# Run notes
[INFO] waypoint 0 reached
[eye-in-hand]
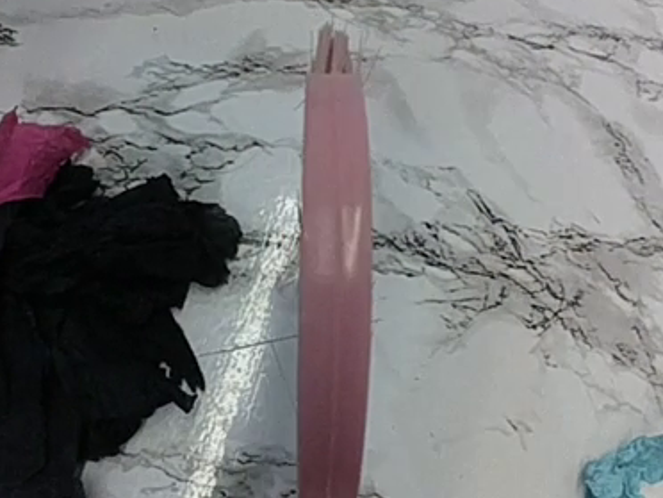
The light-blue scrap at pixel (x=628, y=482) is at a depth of 25.8 cm.
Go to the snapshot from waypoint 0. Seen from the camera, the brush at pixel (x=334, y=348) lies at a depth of 7.9 cm.
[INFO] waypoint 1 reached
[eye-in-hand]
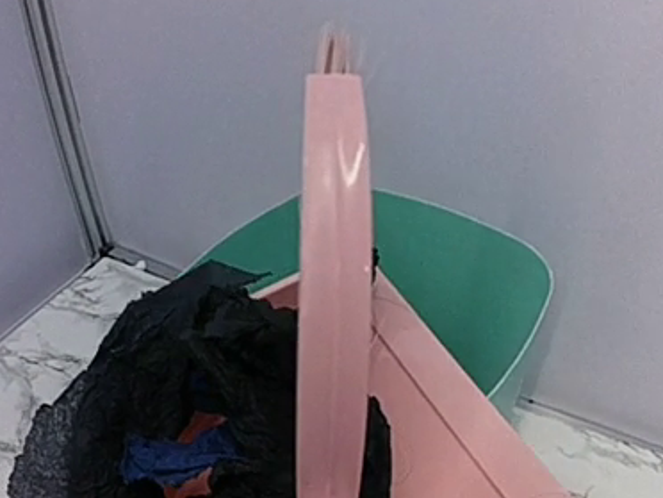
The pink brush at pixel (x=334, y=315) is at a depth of 8.0 cm.
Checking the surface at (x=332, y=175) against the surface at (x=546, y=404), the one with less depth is the surface at (x=332, y=175).
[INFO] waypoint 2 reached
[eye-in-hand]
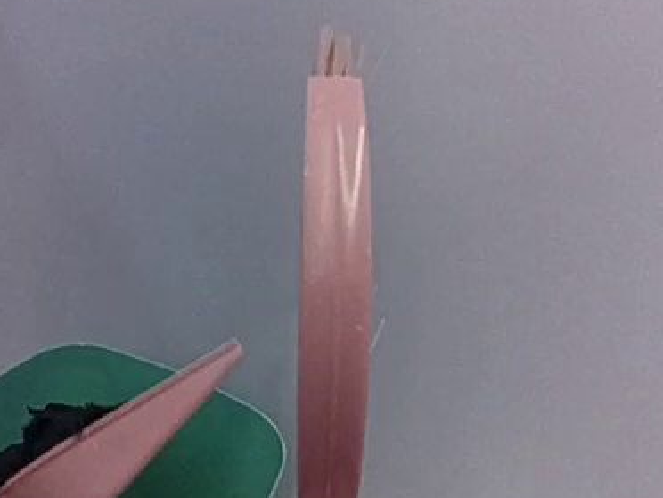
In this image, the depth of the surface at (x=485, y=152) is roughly 42.0 cm.
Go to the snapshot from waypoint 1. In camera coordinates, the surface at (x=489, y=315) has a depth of 44.5 cm.
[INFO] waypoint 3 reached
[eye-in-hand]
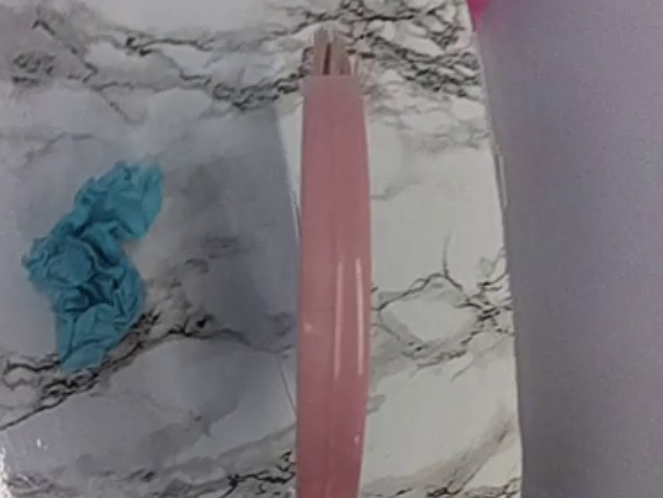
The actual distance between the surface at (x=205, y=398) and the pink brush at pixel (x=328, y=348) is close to 15.6 cm.
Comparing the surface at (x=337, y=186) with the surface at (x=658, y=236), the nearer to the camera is the surface at (x=337, y=186).
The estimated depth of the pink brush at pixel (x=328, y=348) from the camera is 7.9 cm.
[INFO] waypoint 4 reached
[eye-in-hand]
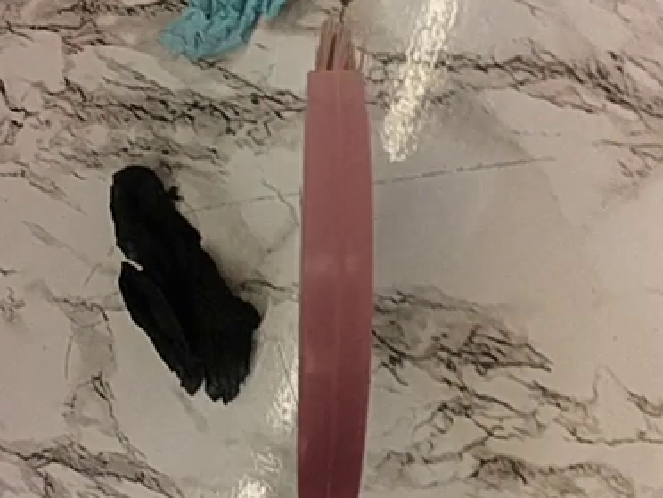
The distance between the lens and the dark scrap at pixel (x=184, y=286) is 25.0 cm.
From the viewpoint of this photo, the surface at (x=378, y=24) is 24.0 cm away.
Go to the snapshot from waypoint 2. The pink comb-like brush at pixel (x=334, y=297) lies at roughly 7.9 cm from the camera.
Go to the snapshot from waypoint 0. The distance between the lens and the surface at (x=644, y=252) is 30.7 cm.
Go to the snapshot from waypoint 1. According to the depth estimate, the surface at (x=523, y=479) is 15.9 cm from the camera.
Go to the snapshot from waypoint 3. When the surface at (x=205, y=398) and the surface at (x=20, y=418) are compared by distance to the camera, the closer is the surface at (x=20, y=418).
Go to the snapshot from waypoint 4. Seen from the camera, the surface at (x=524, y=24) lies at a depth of 23.4 cm.
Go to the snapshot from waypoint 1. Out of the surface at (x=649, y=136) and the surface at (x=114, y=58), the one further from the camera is the surface at (x=114, y=58).
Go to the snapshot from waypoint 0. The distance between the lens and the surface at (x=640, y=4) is 36.8 cm.
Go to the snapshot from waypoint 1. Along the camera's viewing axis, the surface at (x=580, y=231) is 49.6 cm out.
